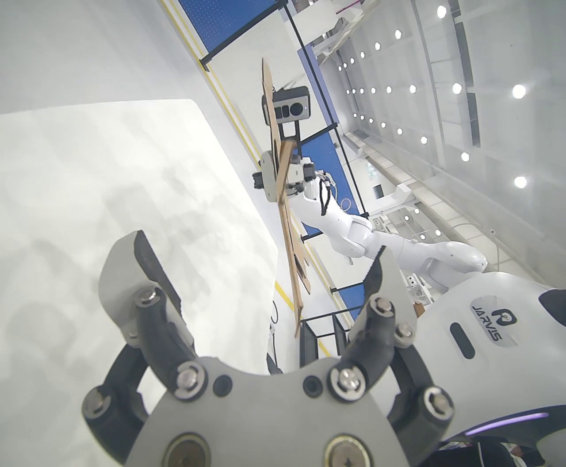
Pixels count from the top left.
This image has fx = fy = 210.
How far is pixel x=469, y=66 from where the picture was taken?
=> 3.02 m.
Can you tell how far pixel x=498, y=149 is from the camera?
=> 3.21 m.
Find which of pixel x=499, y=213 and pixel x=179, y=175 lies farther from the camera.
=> Pixel x=499, y=213.
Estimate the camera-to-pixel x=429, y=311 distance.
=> 0.46 m.
